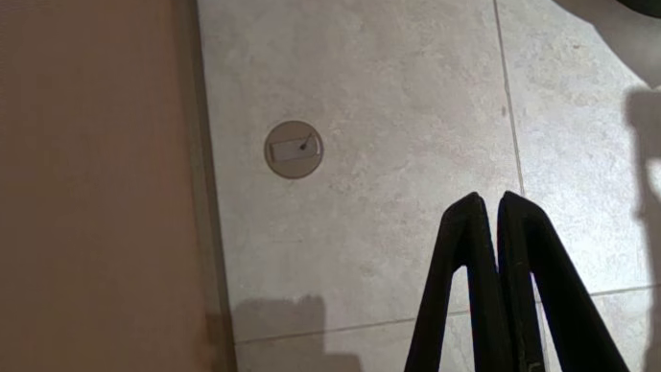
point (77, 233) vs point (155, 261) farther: point (155, 261)
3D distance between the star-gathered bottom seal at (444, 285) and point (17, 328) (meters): not visible
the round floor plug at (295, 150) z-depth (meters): 0.65
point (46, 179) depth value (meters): 0.38
